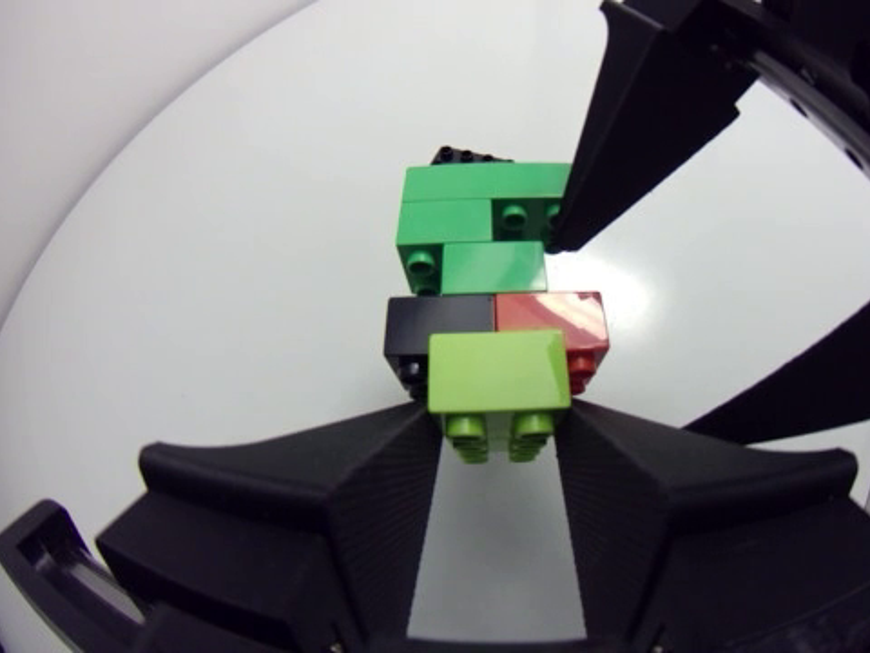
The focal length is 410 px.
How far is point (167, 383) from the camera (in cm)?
22.6
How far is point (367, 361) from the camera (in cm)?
23.6
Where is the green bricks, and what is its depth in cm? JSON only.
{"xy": [479, 207], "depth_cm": 13.6}
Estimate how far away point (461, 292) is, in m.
0.12
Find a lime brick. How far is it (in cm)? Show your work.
Pixel: (501, 376)
Endpoints: (430, 396), (570, 396)
Size in pixels = 570 - 430 = 140 px
Physical size ≈ 3.1 cm
Depth = focal length * physical size / size in pixels = 410 * 3.1 / 140 = 9.1 cm
